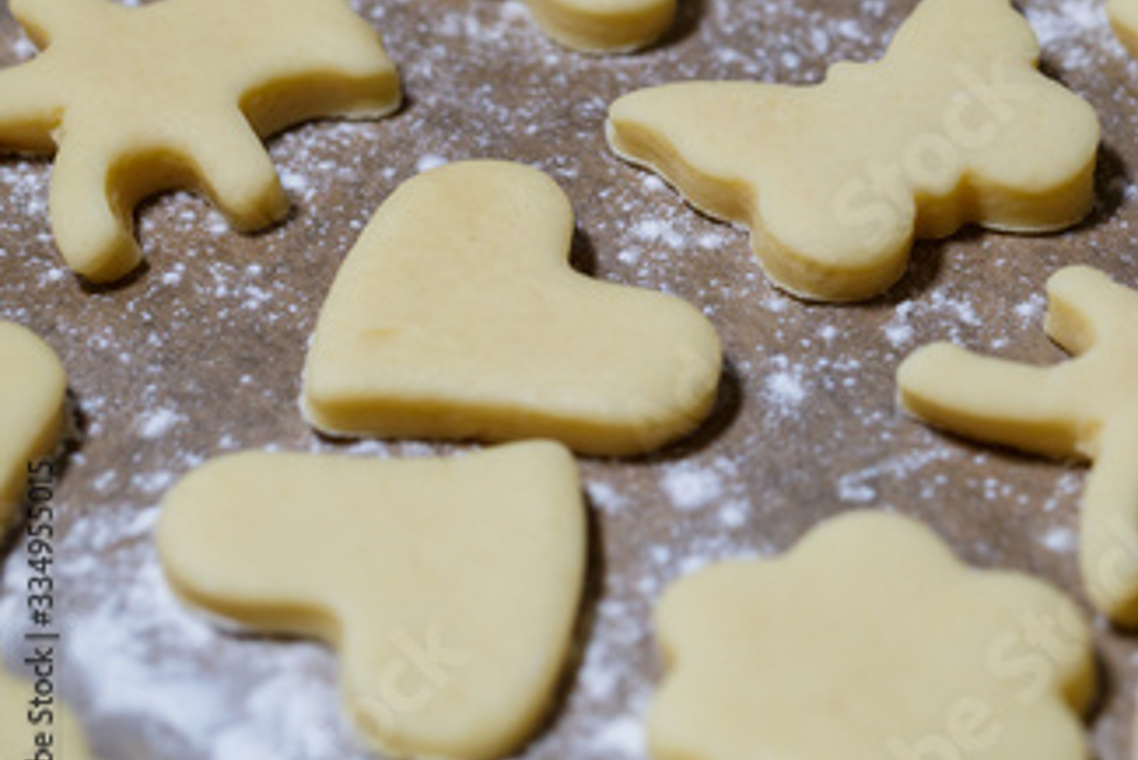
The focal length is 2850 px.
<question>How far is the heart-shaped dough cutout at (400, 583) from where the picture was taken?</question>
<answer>30 centimeters.</answer>
